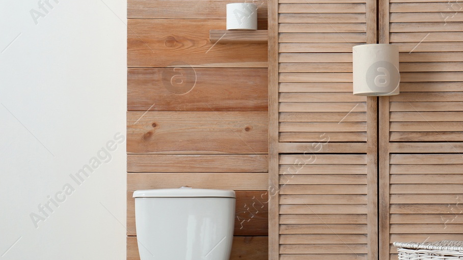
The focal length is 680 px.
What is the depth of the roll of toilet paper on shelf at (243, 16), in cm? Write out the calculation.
Endpoints: (226, 16), (257, 16)
Actual size ≈ 11.8 cm
Size in the image = 257 − 226 = 31 px
Distance from the camera = focal length × actual size ÷ size in the image = 680 × 11.8 ÷ 31 = 258.8 cm
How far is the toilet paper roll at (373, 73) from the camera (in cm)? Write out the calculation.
Endpoints: (376, 43), (376, 96)
Actual size ≈ 19.1 cm
Size in the image = 96 − 43 = 53 px
Distance from the camera = focal length × actual size ÷ size in the image = 680 × 19.1 ÷ 53 = 245.1 cm
